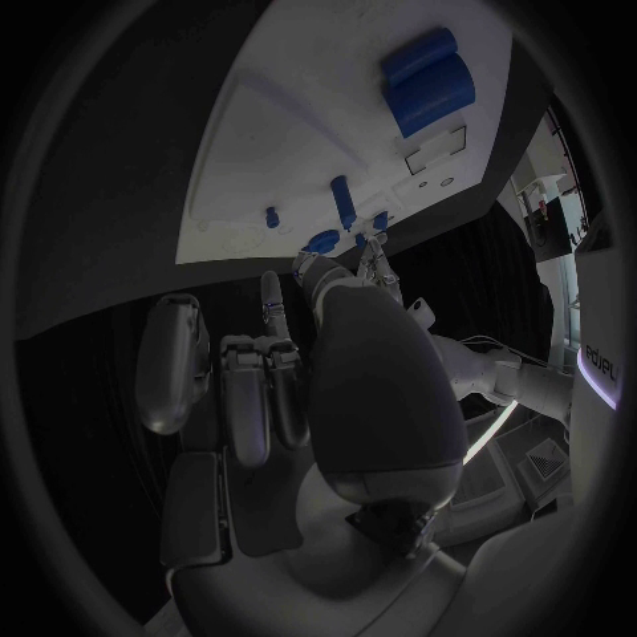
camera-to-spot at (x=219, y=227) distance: 6.9 inches
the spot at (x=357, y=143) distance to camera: 5.1 inches
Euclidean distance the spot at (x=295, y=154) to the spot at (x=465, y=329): 56.9 inches
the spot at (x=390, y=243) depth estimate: 20.9 inches
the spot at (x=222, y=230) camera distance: 7.2 inches
